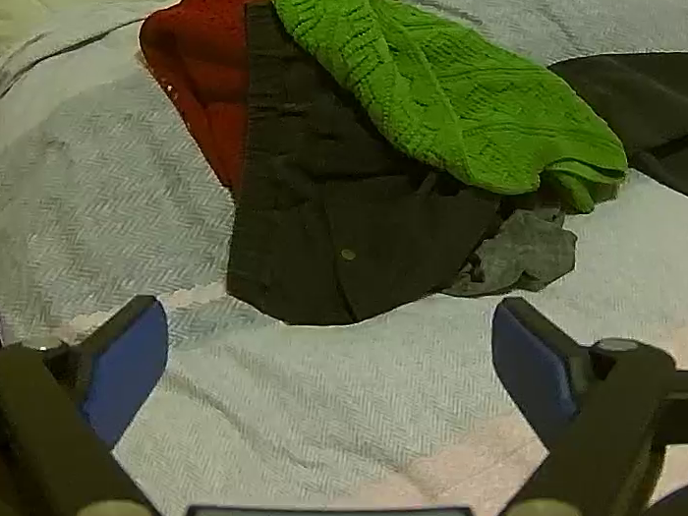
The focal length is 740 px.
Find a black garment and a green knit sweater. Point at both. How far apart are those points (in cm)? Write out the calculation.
Black garment: at (334, 214), depth ≈ 73.6 cm
Green knit sweater: at (432, 77), depth ≈ 77.3 cm
Offset across the image ≈ 17.5 cm
Depth offset = 77.3 - 73.6 = 3.7 cm
Distance = √(offset across the image² + depth offset²) = √(17.5² + 3.7²) = 17.9 cm
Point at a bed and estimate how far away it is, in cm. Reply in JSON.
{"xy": [344, 391], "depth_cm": 64.8}
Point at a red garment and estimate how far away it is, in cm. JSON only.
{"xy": [201, 57], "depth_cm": 84.6}
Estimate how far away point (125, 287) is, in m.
0.736
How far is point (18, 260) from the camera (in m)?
0.778
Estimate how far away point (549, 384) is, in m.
0.108
